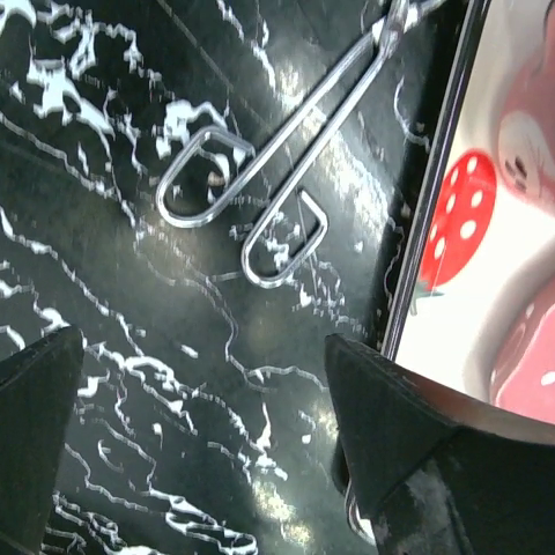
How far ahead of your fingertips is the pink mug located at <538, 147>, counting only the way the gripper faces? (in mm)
60 mm
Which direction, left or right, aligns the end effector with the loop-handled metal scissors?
right
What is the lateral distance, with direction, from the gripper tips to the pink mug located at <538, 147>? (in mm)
119 mm right
